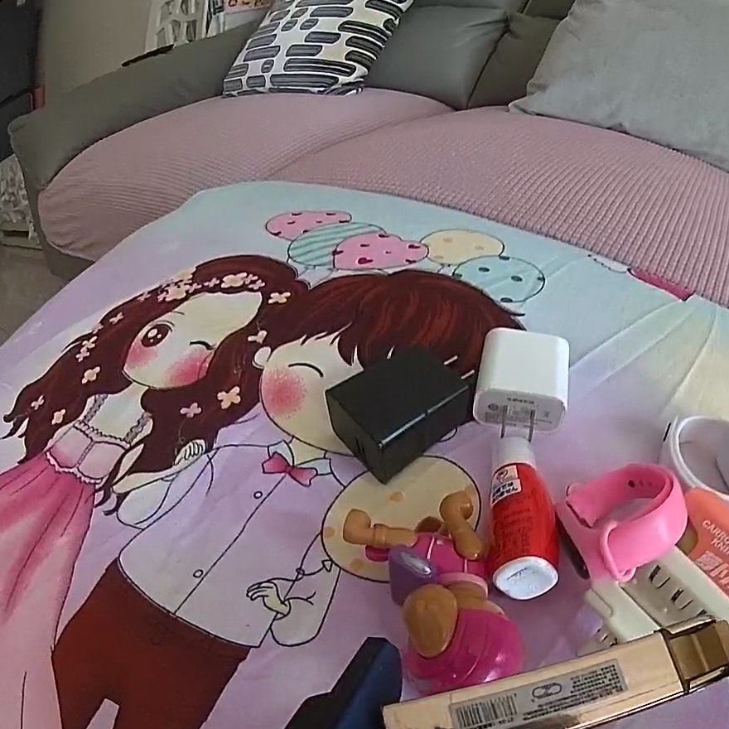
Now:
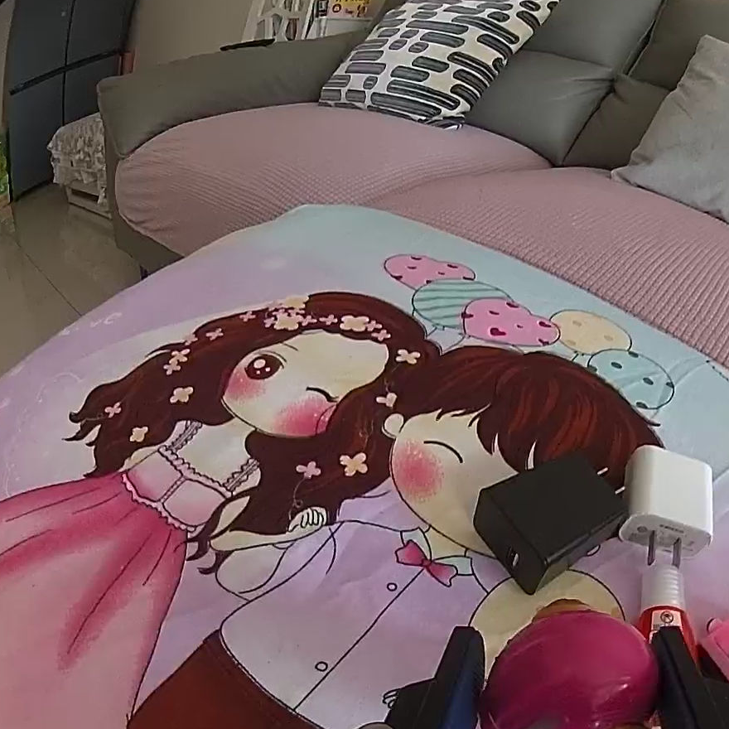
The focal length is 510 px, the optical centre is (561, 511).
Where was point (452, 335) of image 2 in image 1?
[322, 272]
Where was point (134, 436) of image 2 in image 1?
[55, 419]
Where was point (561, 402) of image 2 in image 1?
[421, 308]
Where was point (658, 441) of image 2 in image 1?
[518, 327]
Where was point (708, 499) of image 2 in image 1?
[561, 368]
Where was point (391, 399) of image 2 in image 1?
[261, 336]
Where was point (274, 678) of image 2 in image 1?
[159, 590]
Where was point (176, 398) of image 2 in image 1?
[86, 379]
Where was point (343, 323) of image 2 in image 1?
[224, 282]
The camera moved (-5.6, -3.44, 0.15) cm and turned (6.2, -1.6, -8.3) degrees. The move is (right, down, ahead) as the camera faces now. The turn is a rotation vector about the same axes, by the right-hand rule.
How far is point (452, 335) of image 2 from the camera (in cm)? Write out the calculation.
In image 1: (322, 272)
Lens distortion: too large to triangulate
Depth ≈ 28.4 cm
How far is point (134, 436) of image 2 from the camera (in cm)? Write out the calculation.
In image 1: (55, 419)
Lens distortion: too large to triangulate
Depth ≈ 18.5 cm
